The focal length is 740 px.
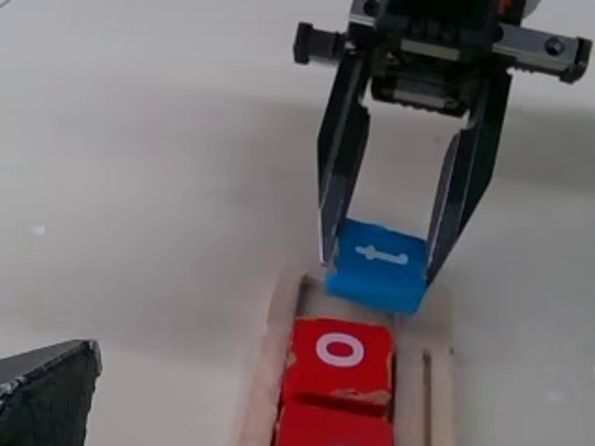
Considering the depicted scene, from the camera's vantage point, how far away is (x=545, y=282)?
27.1 centimetres

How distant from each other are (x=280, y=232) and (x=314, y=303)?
4.0 centimetres

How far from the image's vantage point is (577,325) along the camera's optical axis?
0.254 metres

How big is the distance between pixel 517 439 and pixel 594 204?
0.143 meters

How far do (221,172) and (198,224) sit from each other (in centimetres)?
3.6

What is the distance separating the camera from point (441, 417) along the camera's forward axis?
0.209 m

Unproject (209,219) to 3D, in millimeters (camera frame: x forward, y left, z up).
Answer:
(277, 33, 1)

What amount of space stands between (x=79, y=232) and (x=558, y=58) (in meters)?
0.169

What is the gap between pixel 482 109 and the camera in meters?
0.247

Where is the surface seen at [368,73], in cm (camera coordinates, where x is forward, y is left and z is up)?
(25.7, -2.4, 4.9)

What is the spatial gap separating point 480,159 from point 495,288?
0.052 meters

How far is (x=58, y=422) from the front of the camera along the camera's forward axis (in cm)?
8.4

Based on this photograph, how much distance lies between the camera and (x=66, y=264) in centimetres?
24.8

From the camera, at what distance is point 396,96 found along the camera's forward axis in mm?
265

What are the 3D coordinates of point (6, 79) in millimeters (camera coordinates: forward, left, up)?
(345, 133, 65)

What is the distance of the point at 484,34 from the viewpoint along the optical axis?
0.235 m

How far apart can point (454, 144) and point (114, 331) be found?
0.124 metres

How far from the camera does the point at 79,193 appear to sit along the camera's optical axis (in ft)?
0.923
